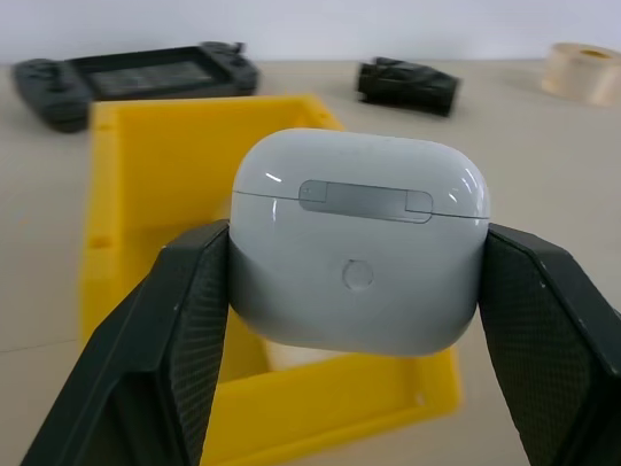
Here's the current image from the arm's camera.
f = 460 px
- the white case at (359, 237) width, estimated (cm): 5.0
